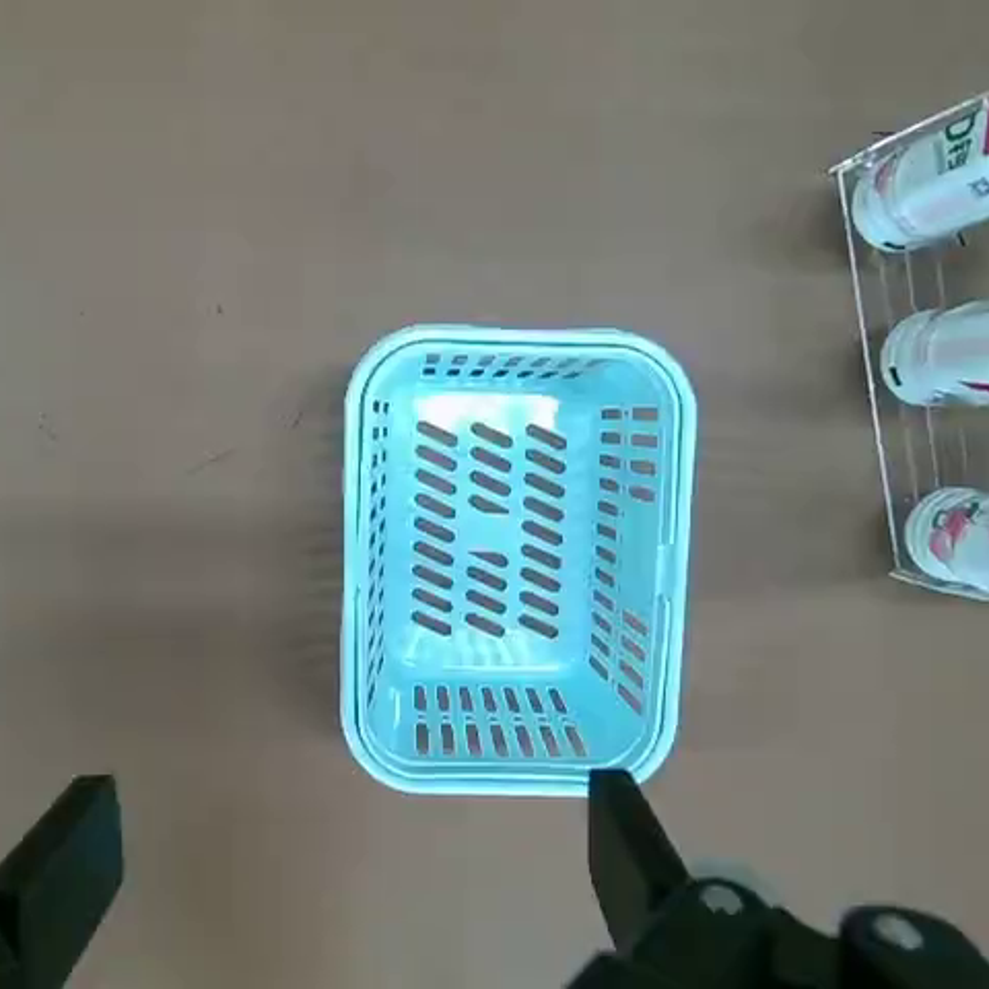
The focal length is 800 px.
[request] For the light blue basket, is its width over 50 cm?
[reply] nope
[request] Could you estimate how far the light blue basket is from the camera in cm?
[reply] Roughly 61.0 cm from the viewpoint.
